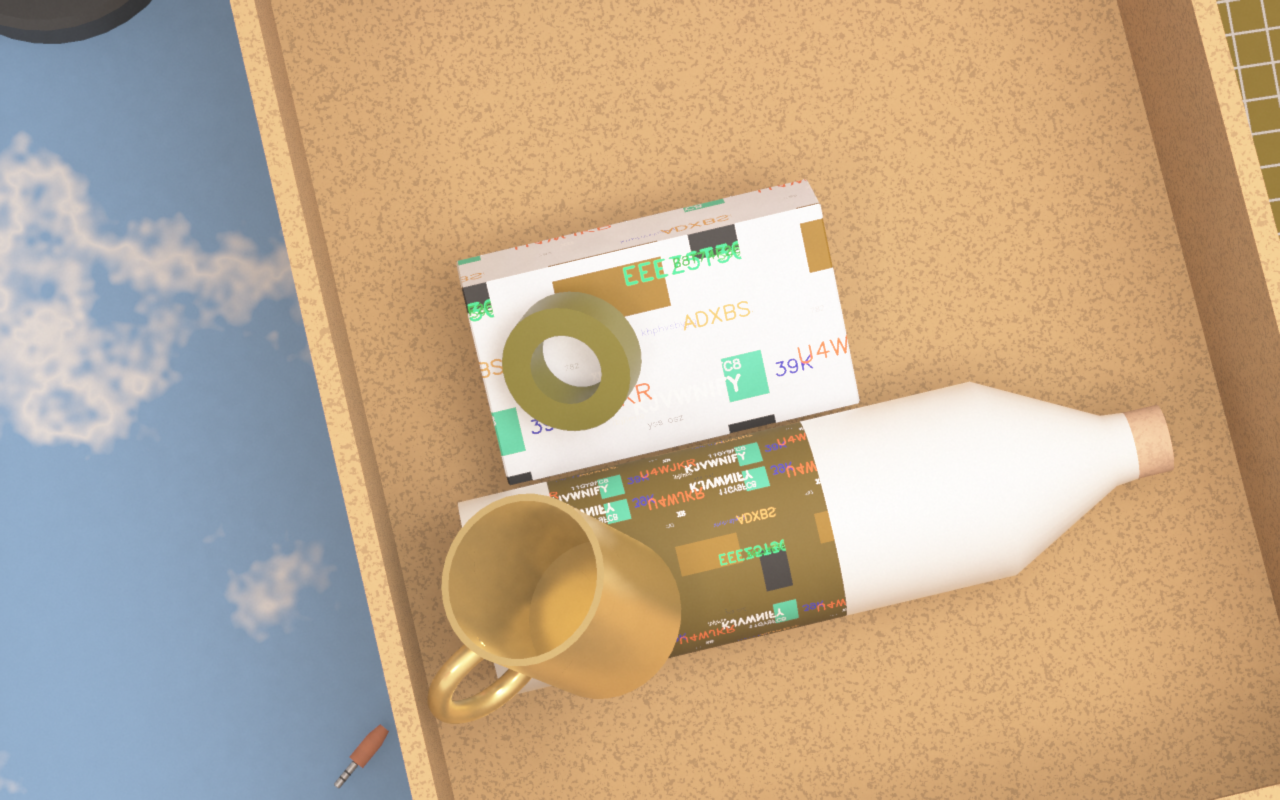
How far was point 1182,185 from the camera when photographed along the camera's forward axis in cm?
169.9

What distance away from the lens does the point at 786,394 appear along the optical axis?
1689 millimetres

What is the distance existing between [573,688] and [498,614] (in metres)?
0.045

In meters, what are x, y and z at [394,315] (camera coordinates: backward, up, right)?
(-1.733, 0.039, -0.112)

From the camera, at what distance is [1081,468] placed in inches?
65.18

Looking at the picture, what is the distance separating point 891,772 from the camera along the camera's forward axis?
1705 millimetres

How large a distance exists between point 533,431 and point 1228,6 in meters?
1.055

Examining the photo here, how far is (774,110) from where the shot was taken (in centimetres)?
174.6

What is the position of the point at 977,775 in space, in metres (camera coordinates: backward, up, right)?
(-1.705, -0.169, 0.152)

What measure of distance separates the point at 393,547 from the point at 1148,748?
351 mm

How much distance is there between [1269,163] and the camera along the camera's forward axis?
257.8cm

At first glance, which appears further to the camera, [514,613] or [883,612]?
[883,612]

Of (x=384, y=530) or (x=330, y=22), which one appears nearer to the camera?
(x=384, y=530)

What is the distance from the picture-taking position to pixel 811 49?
175.0 cm

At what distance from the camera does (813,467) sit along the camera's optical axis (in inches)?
64.55

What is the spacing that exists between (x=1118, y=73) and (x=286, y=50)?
0.384 meters
